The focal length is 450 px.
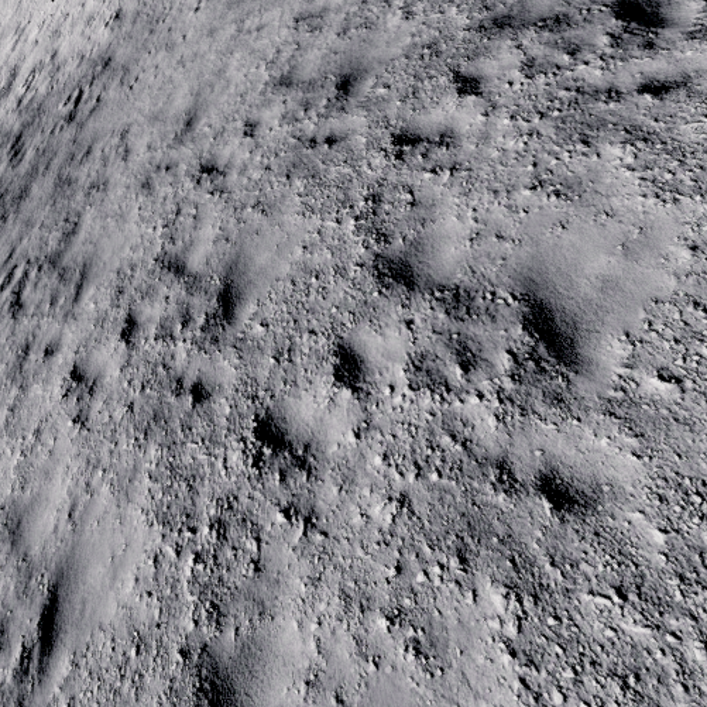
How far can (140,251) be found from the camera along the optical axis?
8.08 meters

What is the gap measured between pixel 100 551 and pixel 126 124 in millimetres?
10686

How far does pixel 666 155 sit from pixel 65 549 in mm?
7398

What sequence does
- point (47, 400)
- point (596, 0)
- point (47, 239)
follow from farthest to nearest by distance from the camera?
point (47, 239) > point (47, 400) > point (596, 0)

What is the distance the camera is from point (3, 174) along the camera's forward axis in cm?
1569

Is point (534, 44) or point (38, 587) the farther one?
point (534, 44)

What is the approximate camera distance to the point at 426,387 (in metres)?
3.98

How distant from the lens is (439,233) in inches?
190

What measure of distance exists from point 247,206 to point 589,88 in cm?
472

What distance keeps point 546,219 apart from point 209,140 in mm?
7074

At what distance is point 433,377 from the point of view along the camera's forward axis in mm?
3991

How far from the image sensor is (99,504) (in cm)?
538

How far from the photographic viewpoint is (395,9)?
26.0 ft

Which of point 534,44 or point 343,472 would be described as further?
point 534,44

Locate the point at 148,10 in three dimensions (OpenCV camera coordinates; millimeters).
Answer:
(-6756, -11425, 16207)

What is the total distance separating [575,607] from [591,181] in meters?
3.67

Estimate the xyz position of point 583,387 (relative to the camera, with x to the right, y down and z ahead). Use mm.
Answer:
(1757, 262, 3307)

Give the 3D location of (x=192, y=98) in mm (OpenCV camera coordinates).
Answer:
(-3487, -5594, 10505)

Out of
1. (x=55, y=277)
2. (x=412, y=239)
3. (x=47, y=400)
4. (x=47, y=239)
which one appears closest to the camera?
(x=412, y=239)

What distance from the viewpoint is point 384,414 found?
13.3ft

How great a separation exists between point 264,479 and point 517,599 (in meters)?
2.49

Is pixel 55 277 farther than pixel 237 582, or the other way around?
pixel 55 277

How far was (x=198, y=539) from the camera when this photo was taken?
4.41 meters
